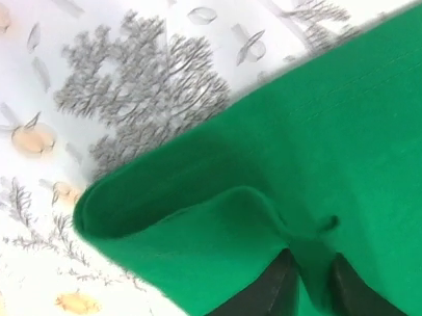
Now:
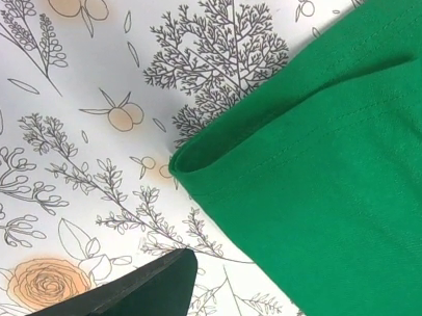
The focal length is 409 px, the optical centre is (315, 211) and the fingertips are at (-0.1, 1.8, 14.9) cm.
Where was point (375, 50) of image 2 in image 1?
[333, 107]
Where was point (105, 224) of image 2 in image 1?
[12, 242]
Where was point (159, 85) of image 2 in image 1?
[74, 110]
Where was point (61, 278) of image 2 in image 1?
out of view
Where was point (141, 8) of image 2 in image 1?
[52, 22]
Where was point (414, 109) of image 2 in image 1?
[372, 176]
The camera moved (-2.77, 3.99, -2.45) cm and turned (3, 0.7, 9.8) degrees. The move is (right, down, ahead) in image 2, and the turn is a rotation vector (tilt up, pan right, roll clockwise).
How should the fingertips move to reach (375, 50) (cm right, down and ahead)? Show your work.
In image 1: (333, 107)
Lens distortion: small
With the camera's turn undone = (333, 107) rotated by (-3, -0.7, -9.8) degrees = (312, 128)
Shift in y = 128 - 50 = 78 px
Pixels from centre = 128 - 211 = -83 px
Depth = (focal length × move down - pixels from centre × move ahead) / shift = (409 × 3.99 - (-83) × (-2.45)) / 78 = (1631.91 - 203.35) / 78 = 1428.56 / 78 = 18.3 cm
Right of the camera = (x - centre x) × depth / focal length = (375 - 315) × 18.3 / 409 = 2.7 cm
Down from the camera = (y - centre y) × depth / focal length = (50 - 211) × 18.3 / 409 = -7.2 cm
From the fingertips = (right, down, depth) - fingertips = (2.7, -7.2, 18.3) - (-0.1, 1.8, 14.9) = (2.8, -9.0, 3.4) cm
If I closed now, would that point be between the fingertips? no
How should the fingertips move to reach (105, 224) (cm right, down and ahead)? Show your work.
In image 1: (12, 242)
Lens distortion: small
With the camera's turn undone = (12, 242) rotated by (-3, -0.7, -9.8) degrees = (13, 317)
Shift in y = 317 - 224 = 93 px
Pixels from centre = 317 - 211 = 106 px
Depth = (focal length × move down - pixels from centre × move ahead) / shift = (409 × 3.99 - 106 × (-2.45)) / 93 = (1631.91 - (-259.7)) / 93 = 1891.61 / 93 = 20.3 cm
Right of the camera = (x - centre x) × depth / focal length = (105 - 315) × 20.3 / 409 = -10.4 cm
Down from the camera = (y - centre y) × depth / focal length = (224 - 211) × 20.3 / 409 = 0.6 cm
From the fingertips = (right, down, depth) - fingertips = (-10.4, 0.6, 20.3) - (-0.1, 1.8, 14.9) = (-10.3, -1.2, 5.4) cm
If I closed now, would that point be between the fingertips? no
